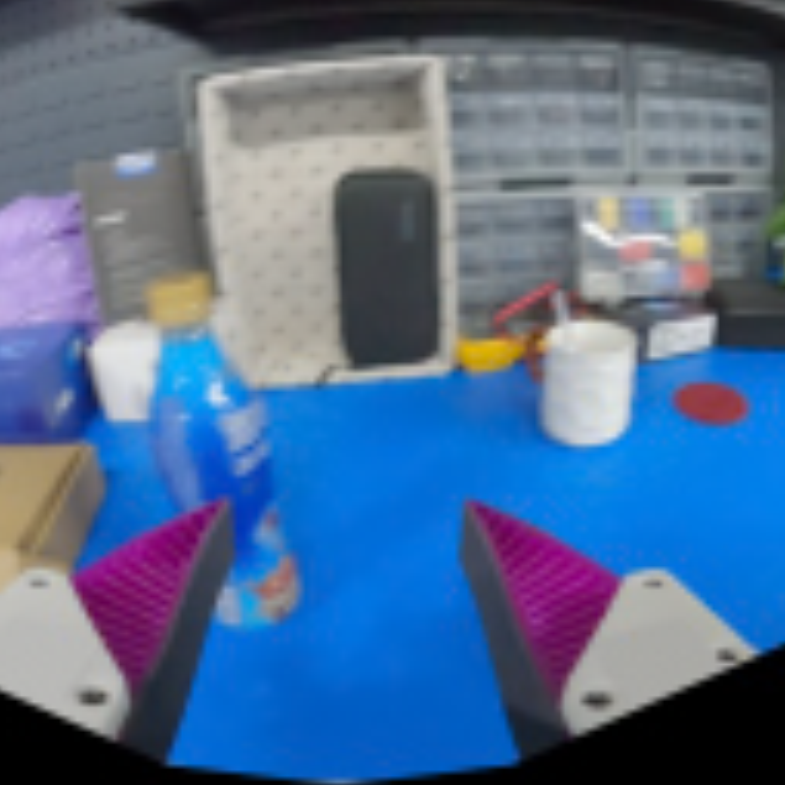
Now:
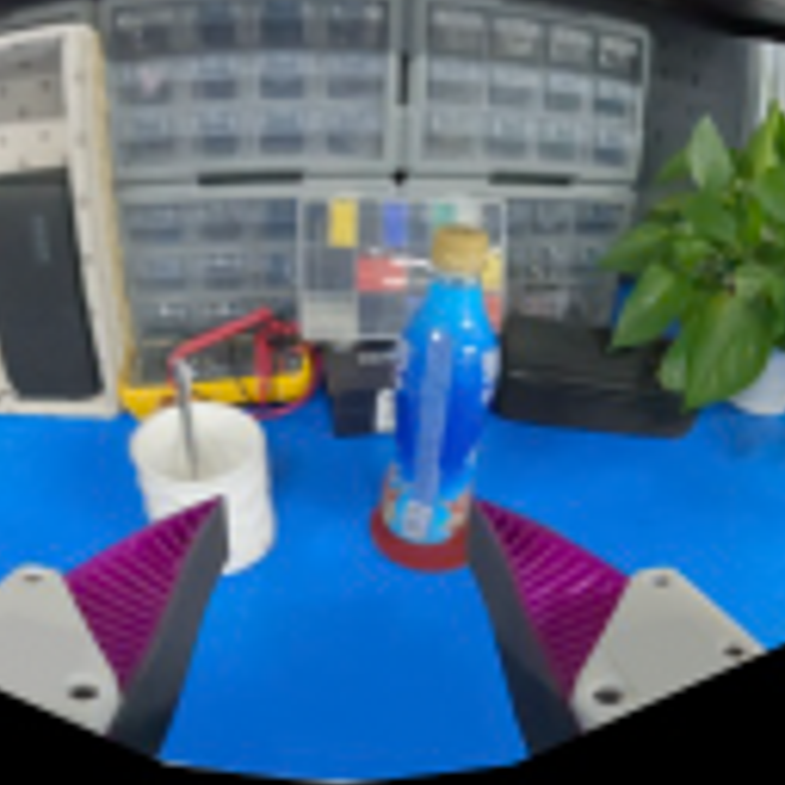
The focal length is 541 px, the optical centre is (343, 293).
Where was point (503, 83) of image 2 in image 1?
[687, 111]
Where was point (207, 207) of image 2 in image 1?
[507, 206]
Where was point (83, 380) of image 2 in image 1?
[423, 344]
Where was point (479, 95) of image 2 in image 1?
[674, 121]
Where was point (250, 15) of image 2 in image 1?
[529, 63]
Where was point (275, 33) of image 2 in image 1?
[546, 78]
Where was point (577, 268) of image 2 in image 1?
[743, 245]
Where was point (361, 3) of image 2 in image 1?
[599, 56]
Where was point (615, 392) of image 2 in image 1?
out of view
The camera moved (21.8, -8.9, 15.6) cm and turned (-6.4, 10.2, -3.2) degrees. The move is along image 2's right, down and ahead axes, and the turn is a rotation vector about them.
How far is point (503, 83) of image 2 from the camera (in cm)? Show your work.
Match in image 1: (687, 111)
Lens distortion: too large to triangulate
Estimated depth ≈ 48.3 cm
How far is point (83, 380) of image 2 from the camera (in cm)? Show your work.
Match in image 1: (423, 344)
Lens distortion: too large to triangulate
Estimated depth ≈ 45.0 cm
